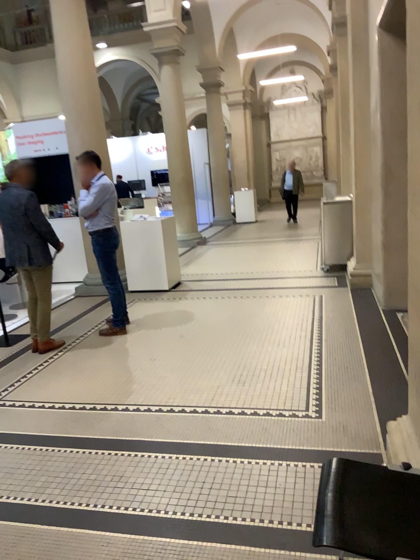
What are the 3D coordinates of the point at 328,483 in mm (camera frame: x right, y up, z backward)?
(381, -667, -1513)

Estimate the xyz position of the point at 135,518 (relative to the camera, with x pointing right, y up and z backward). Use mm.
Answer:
(-339, -1083, -2100)

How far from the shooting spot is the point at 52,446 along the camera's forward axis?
276 centimetres

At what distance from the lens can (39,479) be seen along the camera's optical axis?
2.45 m

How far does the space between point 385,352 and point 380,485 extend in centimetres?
230

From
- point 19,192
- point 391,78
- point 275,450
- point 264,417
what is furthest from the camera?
point 391,78

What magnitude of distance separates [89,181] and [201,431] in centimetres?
277

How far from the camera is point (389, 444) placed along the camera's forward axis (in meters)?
2.20

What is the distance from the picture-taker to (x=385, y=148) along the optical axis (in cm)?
470

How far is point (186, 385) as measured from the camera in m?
3.43

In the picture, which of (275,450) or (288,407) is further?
(288,407)

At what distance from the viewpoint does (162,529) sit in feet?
6.59

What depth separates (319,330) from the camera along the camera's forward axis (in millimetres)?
4301

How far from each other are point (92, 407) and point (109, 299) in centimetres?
171

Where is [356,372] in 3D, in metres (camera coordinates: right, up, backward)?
(1.06, -0.68, -3.39)

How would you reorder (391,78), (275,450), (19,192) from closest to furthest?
(275,450), (19,192), (391,78)

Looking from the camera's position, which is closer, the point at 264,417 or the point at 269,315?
the point at 264,417

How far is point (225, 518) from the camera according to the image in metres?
2.06

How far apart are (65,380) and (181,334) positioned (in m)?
1.24

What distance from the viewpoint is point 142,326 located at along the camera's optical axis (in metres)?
4.93

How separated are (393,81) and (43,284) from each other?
3.91 metres

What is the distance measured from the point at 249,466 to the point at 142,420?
2.77 ft
